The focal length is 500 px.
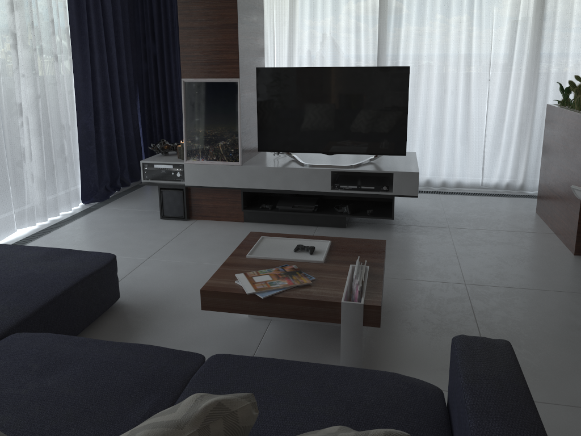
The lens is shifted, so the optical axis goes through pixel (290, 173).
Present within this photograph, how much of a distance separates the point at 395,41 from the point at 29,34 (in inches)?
131

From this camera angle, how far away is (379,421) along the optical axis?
1.44 m

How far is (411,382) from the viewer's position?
5.41ft

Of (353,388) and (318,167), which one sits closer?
(353,388)

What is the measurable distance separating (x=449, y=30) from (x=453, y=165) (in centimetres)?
137

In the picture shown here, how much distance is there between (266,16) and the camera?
17.6 feet

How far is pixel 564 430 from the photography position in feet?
6.07

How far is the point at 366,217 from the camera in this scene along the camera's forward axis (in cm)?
398

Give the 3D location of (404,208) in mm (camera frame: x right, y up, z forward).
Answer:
(1056, -327, 4628)

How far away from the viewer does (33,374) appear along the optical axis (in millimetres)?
1686

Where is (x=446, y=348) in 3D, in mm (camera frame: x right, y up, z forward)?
(738, -832, 2376)

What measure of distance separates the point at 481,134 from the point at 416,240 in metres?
1.88

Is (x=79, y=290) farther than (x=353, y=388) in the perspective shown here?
Yes

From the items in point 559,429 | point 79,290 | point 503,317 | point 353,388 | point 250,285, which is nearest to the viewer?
point 353,388

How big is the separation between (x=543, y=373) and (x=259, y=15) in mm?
3538

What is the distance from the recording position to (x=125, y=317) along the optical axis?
2699mm

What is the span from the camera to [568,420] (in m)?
1.90

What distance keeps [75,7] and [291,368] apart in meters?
4.13

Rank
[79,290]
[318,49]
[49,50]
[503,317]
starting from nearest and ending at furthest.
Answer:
[79,290]
[503,317]
[49,50]
[318,49]

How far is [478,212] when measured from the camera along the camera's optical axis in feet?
14.8

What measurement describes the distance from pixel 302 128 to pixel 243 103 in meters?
0.52

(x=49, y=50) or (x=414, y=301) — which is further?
(x=49, y=50)

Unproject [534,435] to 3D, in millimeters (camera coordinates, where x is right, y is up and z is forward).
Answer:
(553, -593, 1135)
